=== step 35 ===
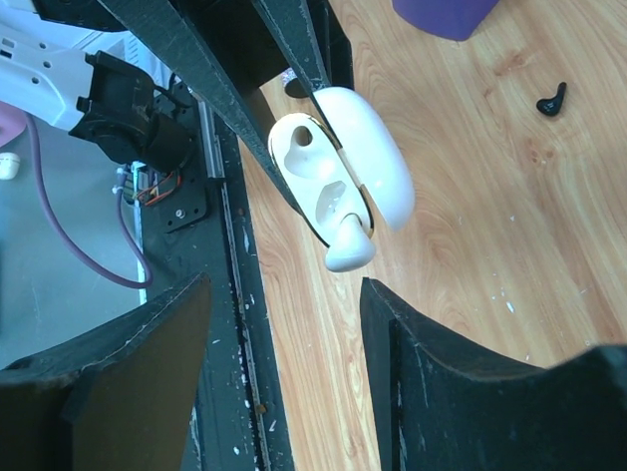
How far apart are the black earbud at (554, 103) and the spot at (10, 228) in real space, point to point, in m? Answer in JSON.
{"answer_m": 0.756}
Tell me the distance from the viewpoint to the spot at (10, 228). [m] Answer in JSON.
{"answer_m": 0.665}
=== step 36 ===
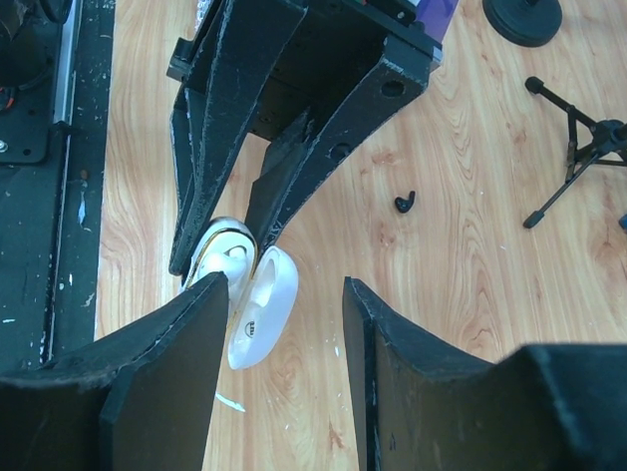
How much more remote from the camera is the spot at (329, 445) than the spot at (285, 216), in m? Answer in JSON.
{"answer_m": 0.197}
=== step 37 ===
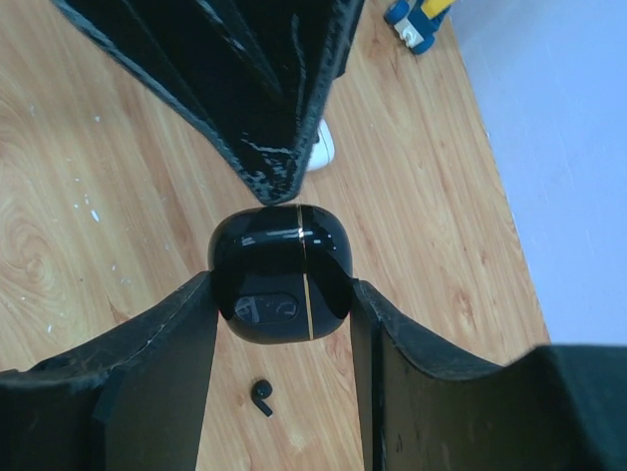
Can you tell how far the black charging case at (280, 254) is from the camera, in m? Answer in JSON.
{"answer_m": 0.123}
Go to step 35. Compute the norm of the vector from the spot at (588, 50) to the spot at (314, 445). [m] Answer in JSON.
{"answer_m": 0.401}
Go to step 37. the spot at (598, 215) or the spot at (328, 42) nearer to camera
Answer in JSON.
{"answer": "spot at (328, 42)"}
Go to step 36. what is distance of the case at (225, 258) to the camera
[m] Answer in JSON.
{"answer_m": 0.161}
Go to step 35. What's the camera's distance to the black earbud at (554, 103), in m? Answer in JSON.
{"answer_m": 0.343}
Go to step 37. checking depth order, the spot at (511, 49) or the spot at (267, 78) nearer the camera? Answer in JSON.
{"answer": "spot at (267, 78)"}
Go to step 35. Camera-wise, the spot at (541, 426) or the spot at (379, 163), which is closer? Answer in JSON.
{"answer": "spot at (541, 426)"}
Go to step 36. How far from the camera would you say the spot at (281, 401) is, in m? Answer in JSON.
{"answer_m": 0.376}
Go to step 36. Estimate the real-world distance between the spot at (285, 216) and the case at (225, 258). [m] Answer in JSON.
{"answer_m": 0.032}
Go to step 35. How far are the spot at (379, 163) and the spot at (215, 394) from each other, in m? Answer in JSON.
{"answer_m": 0.369}
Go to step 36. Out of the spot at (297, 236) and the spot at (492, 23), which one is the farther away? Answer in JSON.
{"answer": "spot at (492, 23)"}
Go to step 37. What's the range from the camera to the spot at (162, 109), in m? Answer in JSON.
{"answer_m": 0.328}
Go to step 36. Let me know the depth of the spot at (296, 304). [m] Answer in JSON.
{"answer_m": 0.402}
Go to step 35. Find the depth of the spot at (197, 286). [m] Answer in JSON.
{"answer_m": 0.134}
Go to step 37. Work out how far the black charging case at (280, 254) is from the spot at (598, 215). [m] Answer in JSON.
{"answer_m": 0.520}
